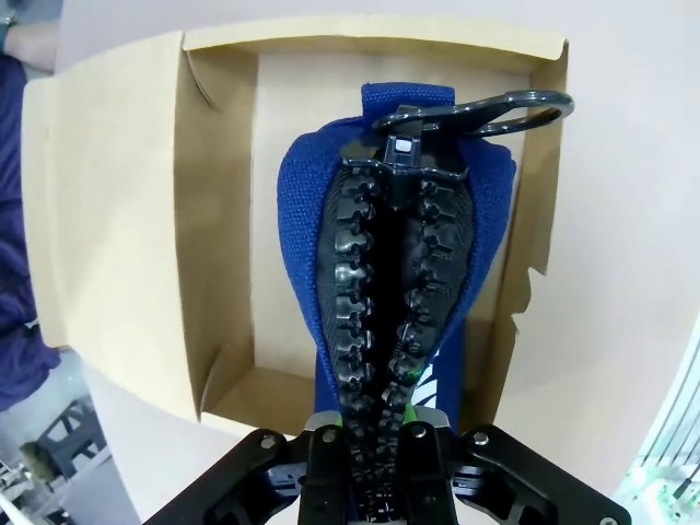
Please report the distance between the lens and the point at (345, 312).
About 9.0 centimetres from the camera.
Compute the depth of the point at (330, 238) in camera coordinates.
Looks like 9.1 centimetres.
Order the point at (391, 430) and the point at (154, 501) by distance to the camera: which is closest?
The closer one is the point at (391, 430).
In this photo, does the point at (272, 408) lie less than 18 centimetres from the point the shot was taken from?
no
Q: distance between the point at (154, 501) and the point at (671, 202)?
About 65.9 centimetres, straight-line.
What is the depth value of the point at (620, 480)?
Depth: 27.0 centimetres.
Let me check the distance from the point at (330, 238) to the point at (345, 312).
About 1.7 centimetres apart.
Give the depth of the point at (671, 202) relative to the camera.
Somewhere near 20.3 centimetres.
